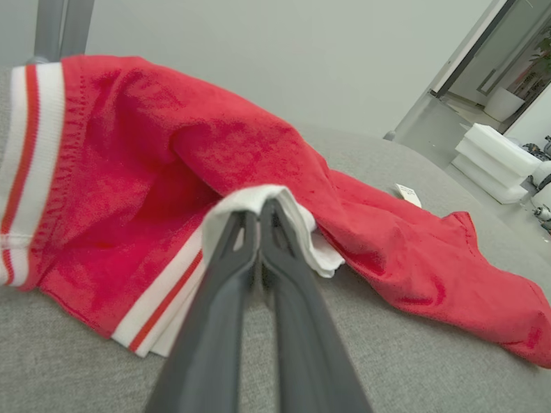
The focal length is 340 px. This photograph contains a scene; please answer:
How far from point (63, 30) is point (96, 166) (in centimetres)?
52.5

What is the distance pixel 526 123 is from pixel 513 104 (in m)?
0.929

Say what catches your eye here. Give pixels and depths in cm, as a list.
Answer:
- garment (191,136): 14.1 cm

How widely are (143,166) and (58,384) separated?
0.293 feet

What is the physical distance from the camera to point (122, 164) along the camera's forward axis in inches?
5.42

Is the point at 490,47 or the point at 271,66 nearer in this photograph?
the point at 271,66

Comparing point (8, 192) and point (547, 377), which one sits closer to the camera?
point (8, 192)

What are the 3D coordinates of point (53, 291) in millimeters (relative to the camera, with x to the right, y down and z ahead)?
(-91, 35, 133)

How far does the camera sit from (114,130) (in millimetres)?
127

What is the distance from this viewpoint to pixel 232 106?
148 mm

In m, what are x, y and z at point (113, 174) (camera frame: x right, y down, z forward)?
(-0.068, -0.014, 0.137)

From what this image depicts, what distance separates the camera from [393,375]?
0.199 metres

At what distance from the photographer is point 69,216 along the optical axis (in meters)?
0.127

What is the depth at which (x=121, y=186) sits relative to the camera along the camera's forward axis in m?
0.141

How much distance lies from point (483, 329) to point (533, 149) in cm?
386.2

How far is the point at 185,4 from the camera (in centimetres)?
55.7

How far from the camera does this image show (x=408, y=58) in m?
0.928

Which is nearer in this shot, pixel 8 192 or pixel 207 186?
pixel 8 192
